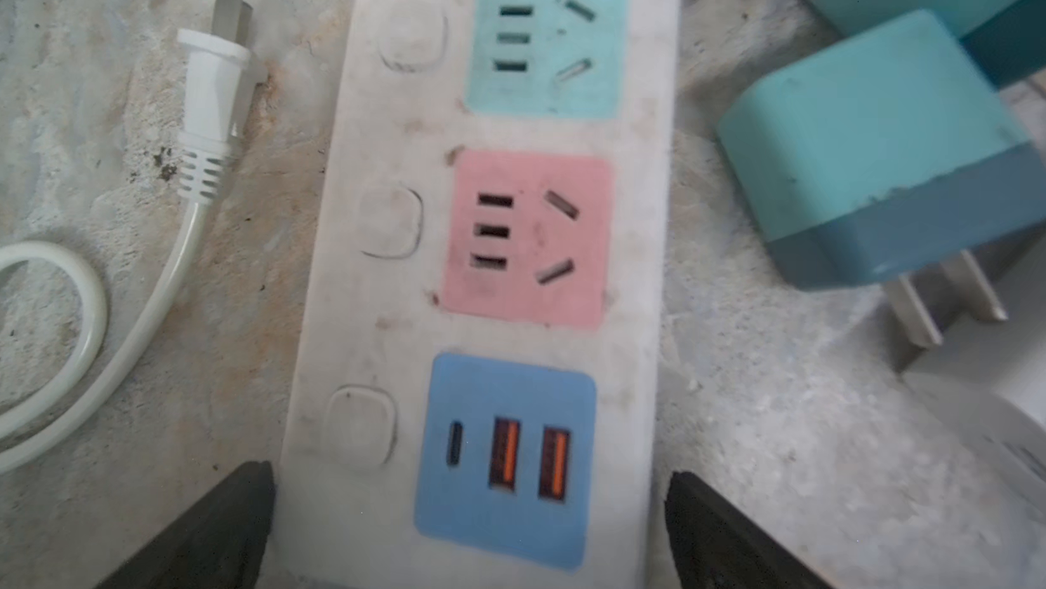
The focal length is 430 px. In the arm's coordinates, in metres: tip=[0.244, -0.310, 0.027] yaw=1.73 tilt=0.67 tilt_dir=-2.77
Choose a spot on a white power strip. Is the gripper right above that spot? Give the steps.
White power strip: at (468, 451)
Going straight down, the gripper lands at: (475, 473)
Offset right in the image ≈ 0.002 m
Offset up in the image ≈ 0.009 m
Image right, in the arm's axes = (cos(yaw), sin(yaw)) = (cos(1.73), sin(1.73)) = (-0.159, 0.987)
Image up, in the arm's axes = (-sin(yaw), cos(yaw)) = (-0.987, -0.159)
Move = offset right × image right + offset up × image up = 0.002 × (-0.159, 0.987) + 0.009 × (-0.987, -0.159) = (-0.009, 0.001) m
Target = tip + move = (0.244, -0.310) + (-0.009, 0.001) = (0.235, -0.309) m
Distance to move = √((-0.009)² + 0.001²) = 0.009 m
Lined up (within 0.02 m)? 0.009 < 0.02, so yes
